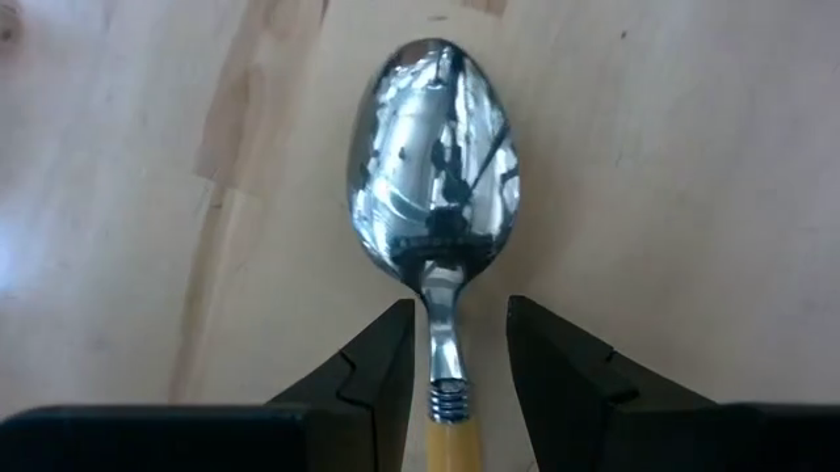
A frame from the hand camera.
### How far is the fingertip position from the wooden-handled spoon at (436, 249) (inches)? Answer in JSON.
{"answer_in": 0.9}

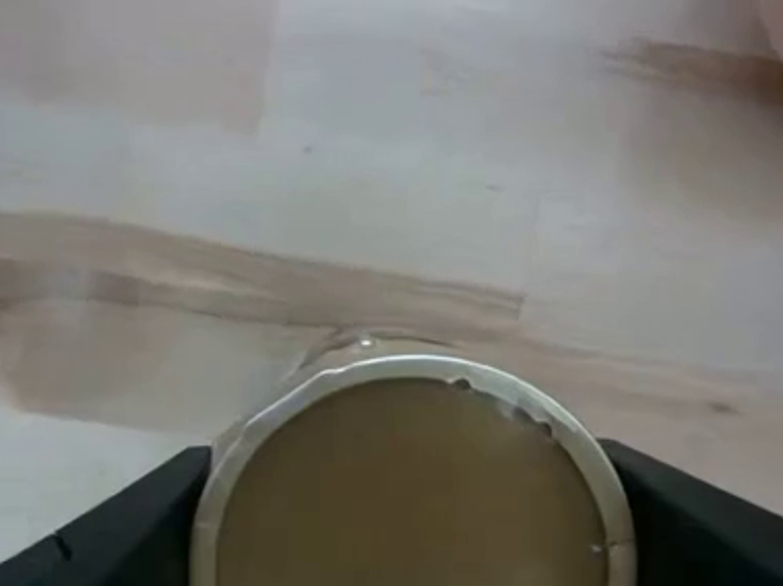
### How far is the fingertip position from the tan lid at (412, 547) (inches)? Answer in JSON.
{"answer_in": 0.9}

